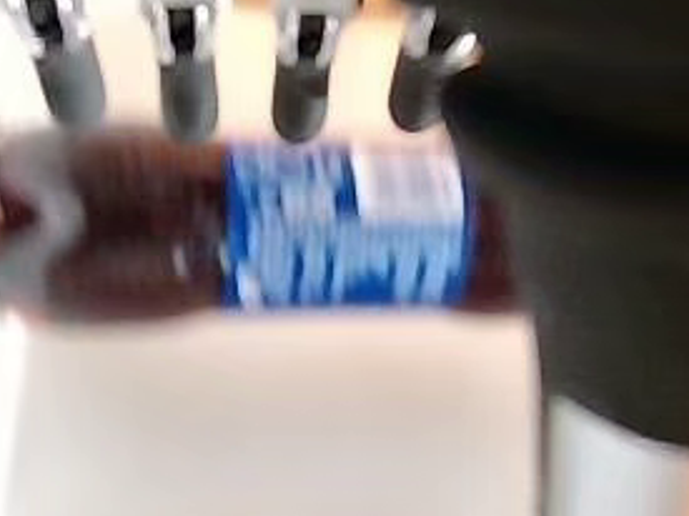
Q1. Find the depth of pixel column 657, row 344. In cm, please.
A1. 7.0cm

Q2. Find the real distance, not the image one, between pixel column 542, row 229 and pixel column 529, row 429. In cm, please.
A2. 20.6cm

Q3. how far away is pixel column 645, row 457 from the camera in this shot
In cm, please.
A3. 7.7cm

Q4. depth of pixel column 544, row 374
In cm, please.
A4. 8.3cm

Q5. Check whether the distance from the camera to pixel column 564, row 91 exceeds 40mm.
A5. yes

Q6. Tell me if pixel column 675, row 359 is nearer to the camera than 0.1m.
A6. yes

